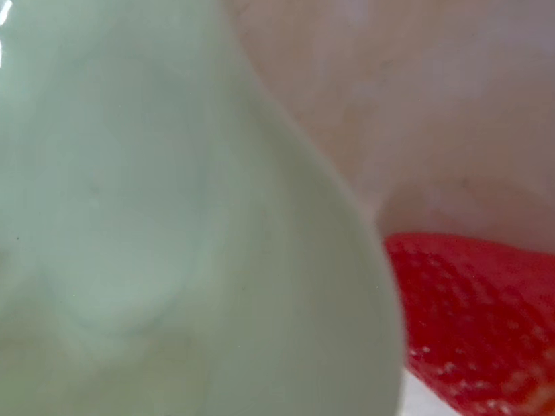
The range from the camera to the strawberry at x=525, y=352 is 10 centimetres.
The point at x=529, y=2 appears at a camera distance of 11 centimetres.
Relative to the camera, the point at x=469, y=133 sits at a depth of 12 centimetres.
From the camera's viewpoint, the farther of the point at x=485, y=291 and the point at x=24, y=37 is the point at x=24, y=37.
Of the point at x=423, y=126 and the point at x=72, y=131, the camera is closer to the point at x=423, y=126.
